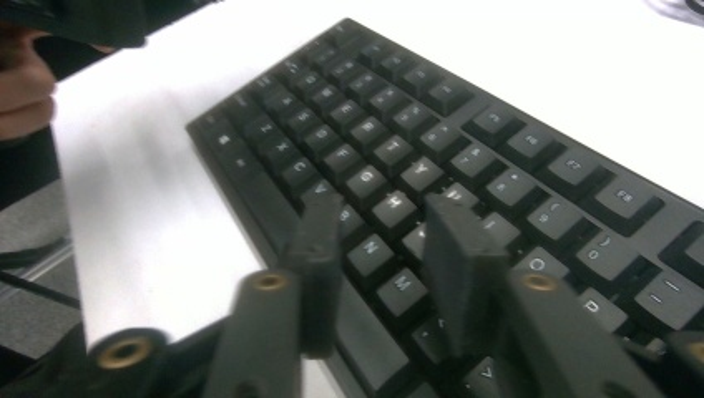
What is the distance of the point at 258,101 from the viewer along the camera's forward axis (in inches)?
8.26

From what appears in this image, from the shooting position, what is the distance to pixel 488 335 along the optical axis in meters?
0.074

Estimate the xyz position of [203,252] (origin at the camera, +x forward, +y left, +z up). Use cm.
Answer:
(18.0, 7.4, -2.7)

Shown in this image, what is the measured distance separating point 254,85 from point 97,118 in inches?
5.80

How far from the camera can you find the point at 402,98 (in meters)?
0.176

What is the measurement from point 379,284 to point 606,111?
0.456 feet

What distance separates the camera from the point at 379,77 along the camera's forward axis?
0.197 m

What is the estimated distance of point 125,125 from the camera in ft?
0.850

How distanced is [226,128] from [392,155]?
0.100 metres

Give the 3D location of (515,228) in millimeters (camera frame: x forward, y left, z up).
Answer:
(125, -57, -10)

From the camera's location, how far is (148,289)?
0.175 meters

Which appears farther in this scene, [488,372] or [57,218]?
[57,218]

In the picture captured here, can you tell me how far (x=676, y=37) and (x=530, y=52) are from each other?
0.068m

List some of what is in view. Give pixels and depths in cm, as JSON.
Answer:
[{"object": "keyboard", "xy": [464, 125], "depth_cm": 16.1}]

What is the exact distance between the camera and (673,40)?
0.186 metres

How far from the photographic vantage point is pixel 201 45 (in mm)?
299

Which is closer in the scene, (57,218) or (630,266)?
(630,266)

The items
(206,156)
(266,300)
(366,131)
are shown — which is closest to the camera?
(266,300)
